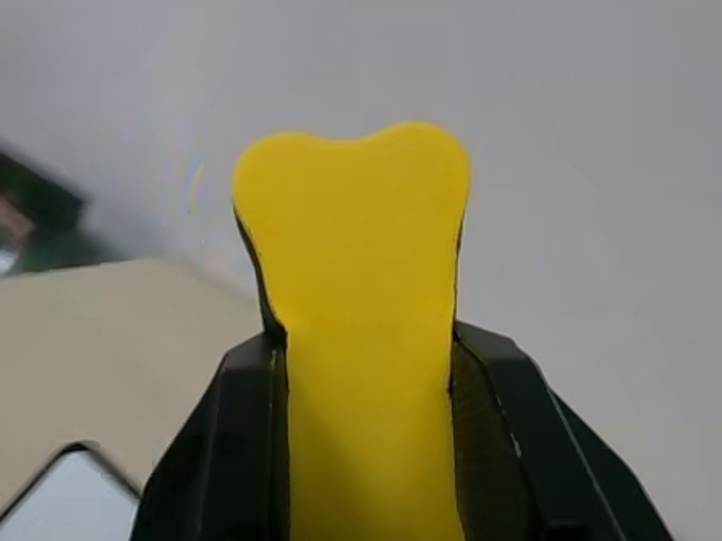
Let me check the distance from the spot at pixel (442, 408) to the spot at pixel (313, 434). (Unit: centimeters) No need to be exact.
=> 2 cm
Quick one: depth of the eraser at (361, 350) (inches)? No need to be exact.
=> 4 in
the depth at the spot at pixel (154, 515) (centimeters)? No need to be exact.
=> 6 cm
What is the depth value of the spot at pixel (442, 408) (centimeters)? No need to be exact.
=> 9 cm
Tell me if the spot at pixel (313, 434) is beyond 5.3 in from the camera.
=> no
